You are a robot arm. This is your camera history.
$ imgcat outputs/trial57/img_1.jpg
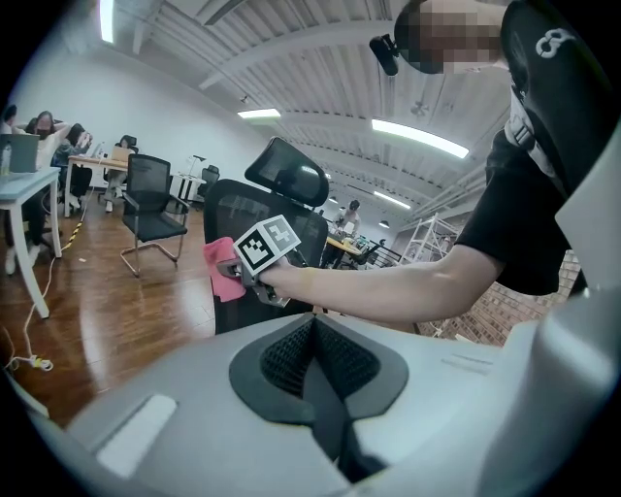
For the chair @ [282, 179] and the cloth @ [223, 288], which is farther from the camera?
The chair.
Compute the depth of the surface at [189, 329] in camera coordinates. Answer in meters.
I'd say 0.76 m.
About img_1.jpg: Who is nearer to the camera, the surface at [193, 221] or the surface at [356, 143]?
That's the surface at [193, 221].
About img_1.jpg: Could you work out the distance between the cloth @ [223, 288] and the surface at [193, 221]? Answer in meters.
It's about 2.89 m.
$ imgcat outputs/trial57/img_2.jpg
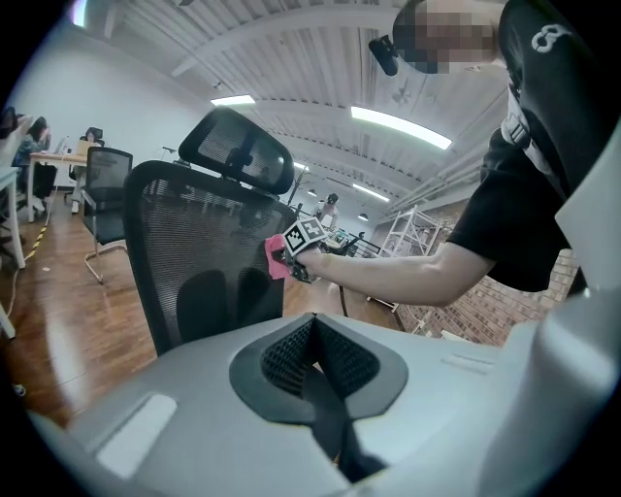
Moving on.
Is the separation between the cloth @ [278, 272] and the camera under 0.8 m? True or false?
True
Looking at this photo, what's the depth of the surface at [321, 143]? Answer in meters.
Its depth is about 3.47 m.
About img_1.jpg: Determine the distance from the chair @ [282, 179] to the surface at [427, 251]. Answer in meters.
I get 3.09 m.
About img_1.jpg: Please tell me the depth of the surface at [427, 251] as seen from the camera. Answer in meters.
2.43 m from the camera.
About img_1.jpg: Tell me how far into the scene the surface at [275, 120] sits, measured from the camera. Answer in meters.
The depth is 2.85 m.
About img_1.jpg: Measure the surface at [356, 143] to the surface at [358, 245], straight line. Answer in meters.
About 2.45 m.
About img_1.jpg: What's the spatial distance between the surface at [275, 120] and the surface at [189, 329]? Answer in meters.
About 4.16 m, straight-line.
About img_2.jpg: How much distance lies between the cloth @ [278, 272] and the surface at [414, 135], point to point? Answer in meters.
It comes to 1.95 m.
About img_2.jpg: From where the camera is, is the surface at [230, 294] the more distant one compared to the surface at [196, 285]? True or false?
True
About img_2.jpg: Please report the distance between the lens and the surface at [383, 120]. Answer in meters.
Its depth is about 1.24 m.
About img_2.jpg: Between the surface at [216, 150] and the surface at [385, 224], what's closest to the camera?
Closer: the surface at [216, 150]
